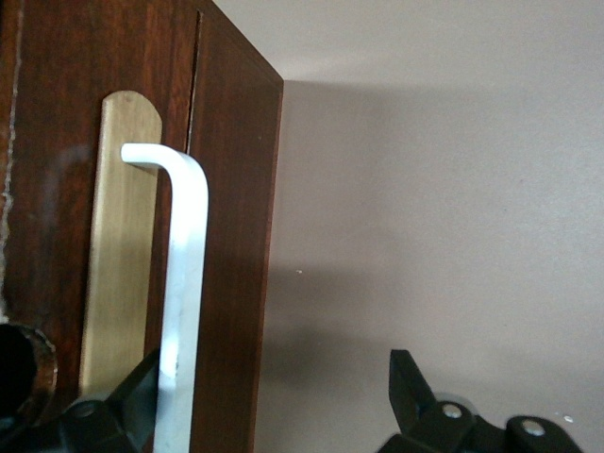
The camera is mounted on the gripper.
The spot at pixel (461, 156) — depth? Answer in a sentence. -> From the viewpoint of this photo, the spot at pixel (461, 156) is 24.3 cm away.
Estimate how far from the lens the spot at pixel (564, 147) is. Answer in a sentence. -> The spot at pixel (564, 147) lies at roughly 22.3 cm from the camera.
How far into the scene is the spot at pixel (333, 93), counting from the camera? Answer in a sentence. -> The distance from the camera to the spot at pixel (333, 93) is 27.4 cm.
